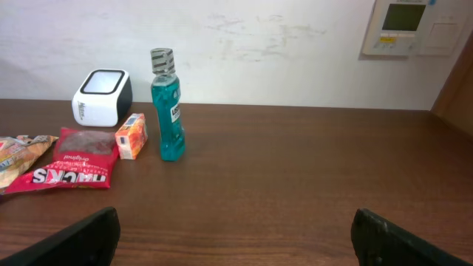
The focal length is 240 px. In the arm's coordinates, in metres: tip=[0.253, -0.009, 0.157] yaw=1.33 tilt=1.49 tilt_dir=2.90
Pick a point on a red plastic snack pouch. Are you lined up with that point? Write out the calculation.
Red plastic snack pouch: at (86, 150)
Spot straight below the gripper: below the image
Gap right in the image ≈ -0.228 m
Gap up in the image ≈ 0.240 m
Image right, in the arm's axes = (cos(yaw), sin(yaw)) = (cos(1.33), sin(1.33)) = (0.238, 0.971)
Image up, in the arm's axes = (-sin(yaw), cos(yaw)) = (-0.971, 0.238)
Move = gap right * image right + gap up * image up = -0.228 * (0.238, 0.971) + 0.240 * (-0.971, 0.238) = (-0.287, -0.164) m
Target = tip + move = (0.253, -0.009) + (-0.287, -0.164) = (-0.034, -0.173) m
Length of the move = sqrt((-0.287)^2 + (-0.164)^2) = 0.331 m
Lined up (within 0.02 m)? 0.331 >= 0.02, so no
